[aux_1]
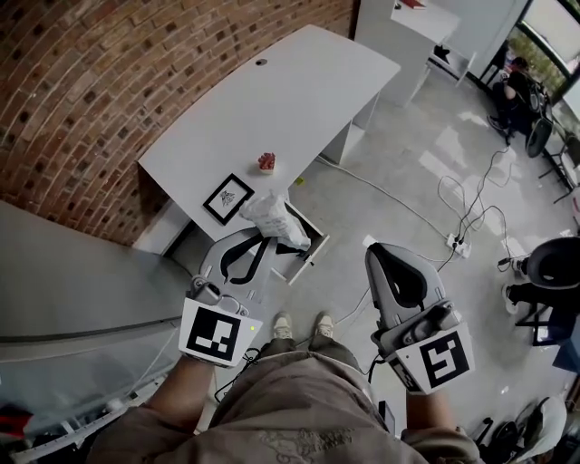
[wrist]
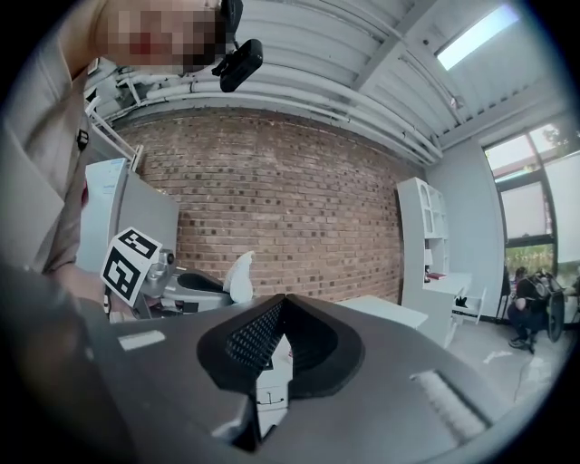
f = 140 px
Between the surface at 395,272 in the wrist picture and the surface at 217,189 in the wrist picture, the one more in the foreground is the surface at 217,189 in the wrist picture.
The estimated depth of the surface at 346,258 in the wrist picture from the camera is 109.9 cm.
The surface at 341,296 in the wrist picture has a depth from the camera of 105.0 cm.
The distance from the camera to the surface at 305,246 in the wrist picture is 102.4 cm.
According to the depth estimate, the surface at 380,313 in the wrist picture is 77.1 cm from the camera.
